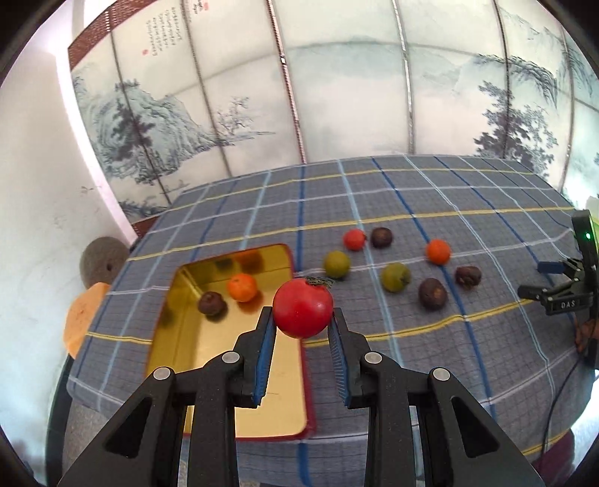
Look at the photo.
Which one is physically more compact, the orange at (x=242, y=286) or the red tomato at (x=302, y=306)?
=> red tomato
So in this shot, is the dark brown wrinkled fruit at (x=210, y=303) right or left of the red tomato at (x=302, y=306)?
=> left
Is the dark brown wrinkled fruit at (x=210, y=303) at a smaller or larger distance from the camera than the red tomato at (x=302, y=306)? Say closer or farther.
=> farther
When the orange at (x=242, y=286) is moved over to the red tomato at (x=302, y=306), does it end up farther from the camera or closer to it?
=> closer
